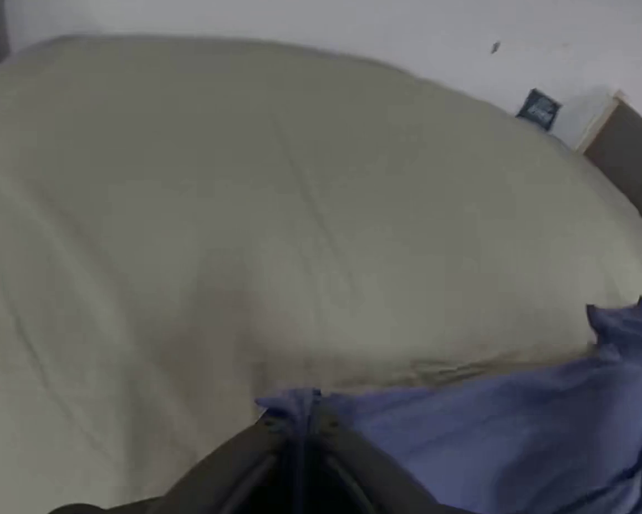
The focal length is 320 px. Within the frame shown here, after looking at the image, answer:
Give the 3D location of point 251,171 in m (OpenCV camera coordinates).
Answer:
(-0.074, -0.093, 0.328)

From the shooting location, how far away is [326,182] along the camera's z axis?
1.136ft

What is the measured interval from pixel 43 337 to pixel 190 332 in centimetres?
12.2

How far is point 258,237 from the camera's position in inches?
10.78

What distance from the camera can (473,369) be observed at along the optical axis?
0.25 m

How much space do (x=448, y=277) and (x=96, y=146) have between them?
42.5 centimetres

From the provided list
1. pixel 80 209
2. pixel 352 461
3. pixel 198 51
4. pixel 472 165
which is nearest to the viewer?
pixel 352 461

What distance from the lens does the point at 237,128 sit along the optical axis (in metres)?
0.38

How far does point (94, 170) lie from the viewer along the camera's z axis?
0.28 m

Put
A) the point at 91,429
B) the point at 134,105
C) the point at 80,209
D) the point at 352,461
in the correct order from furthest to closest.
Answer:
the point at 134,105 → the point at 80,209 → the point at 91,429 → the point at 352,461

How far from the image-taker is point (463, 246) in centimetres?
34.4

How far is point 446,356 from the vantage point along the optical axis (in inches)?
9.81

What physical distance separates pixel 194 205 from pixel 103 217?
89mm

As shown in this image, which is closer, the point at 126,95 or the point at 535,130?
the point at 126,95

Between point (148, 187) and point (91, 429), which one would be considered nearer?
point (91, 429)

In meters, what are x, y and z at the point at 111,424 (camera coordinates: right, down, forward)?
(-0.136, 0.109, 0.155)

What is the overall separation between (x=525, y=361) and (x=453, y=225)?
177mm

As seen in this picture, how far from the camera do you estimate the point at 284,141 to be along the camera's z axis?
14.99 inches

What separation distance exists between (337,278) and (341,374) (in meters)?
0.08

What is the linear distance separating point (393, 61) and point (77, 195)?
911 millimetres

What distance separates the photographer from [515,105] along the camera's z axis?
0.92m

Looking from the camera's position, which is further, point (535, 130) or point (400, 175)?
point (535, 130)

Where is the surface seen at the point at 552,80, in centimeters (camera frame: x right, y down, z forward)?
(84.5, -65.0, 83.0)
